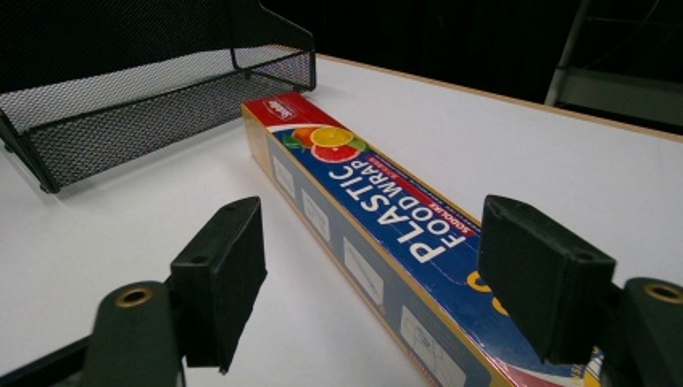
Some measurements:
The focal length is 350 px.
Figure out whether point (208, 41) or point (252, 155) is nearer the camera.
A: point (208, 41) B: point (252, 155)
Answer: B
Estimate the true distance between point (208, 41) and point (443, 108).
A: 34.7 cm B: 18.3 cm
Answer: A
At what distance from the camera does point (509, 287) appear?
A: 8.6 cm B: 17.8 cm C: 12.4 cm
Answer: A
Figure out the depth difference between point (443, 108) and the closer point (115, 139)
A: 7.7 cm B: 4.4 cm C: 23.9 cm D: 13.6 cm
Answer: D
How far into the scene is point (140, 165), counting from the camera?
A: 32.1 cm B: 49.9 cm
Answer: A
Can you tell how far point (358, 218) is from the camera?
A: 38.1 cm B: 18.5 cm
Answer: B
